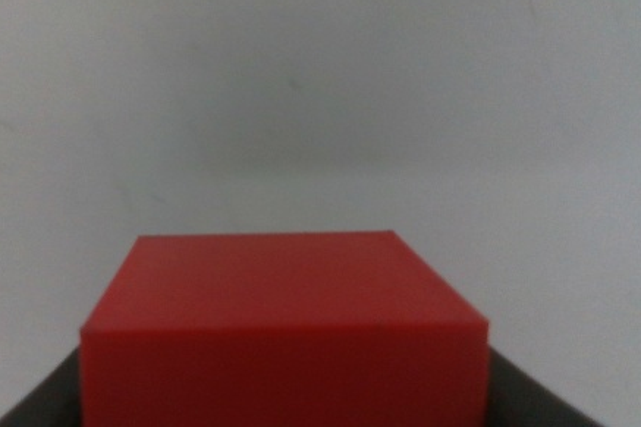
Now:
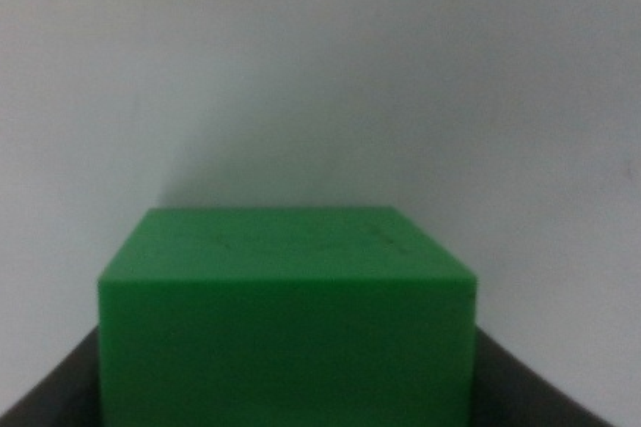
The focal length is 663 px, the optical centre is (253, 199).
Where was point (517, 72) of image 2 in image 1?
out of view
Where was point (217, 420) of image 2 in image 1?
out of view
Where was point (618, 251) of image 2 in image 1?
[9, 330]
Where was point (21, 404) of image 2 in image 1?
on the gripper
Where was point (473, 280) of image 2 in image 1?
moved
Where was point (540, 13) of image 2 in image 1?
out of view
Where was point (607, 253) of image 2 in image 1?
[1, 332]
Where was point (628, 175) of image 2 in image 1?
[4, 271]
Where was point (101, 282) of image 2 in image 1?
moved
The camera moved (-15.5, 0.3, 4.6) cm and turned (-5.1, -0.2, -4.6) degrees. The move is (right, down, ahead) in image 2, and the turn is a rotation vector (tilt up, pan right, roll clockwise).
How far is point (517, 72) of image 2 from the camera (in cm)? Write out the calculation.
In image 1: out of view, so can't triangulate
Depth by eye ≈ 14.2 cm
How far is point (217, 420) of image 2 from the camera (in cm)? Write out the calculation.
In image 1: out of view, so can't triangulate
Depth by eye ≈ 9.0 cm
